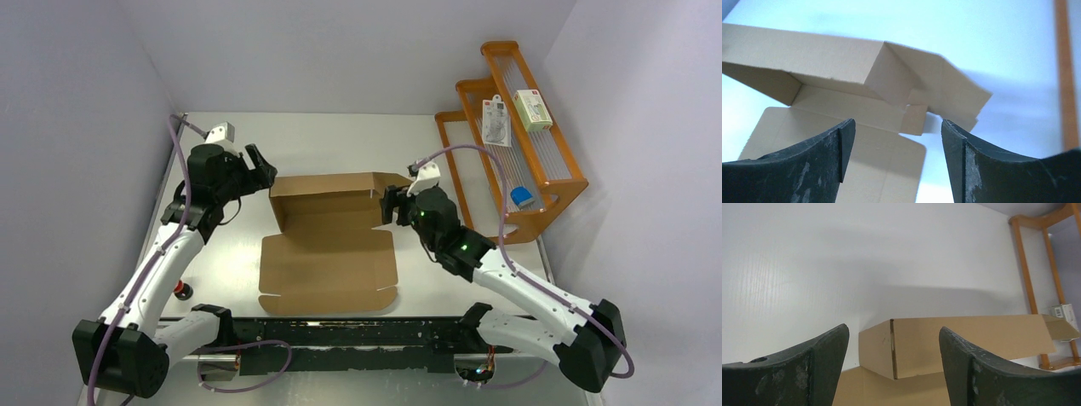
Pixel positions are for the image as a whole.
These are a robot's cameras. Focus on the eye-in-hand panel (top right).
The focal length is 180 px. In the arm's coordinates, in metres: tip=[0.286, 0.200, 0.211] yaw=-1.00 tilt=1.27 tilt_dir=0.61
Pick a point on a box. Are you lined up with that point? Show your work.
Box: pixel (827, 63)
Spot straight below the gripper: (915, 154)
Offset right in the picture ≈ -0.080 m
Offset up in the picture ≈ 0.073 m
Picture right, in the arm's axes = (cos(yaw), sin(yaw)) = (cos(-1.00), sin(-1.00)) = (0.540, -0.841)
Picture up, in the arm's axes = (-sin(yaw), cos(yaw)) = (0.841, 0.540)
Move = offset right × picture right + offset up × picture up = -0.080 × (0.540, -0.841) + 0.073 × (0.841, 0.540) = (0.018, 0.107) m
Target = tip + move = (0.286, 0.200) + (0.018, 0.107) = (0.304, 0.307) m
Length of the move = √(0.018² + 0.107²) = 0.109 m
Lined up (within 0.02 m)? 0.109 ≥ 0.02, so no
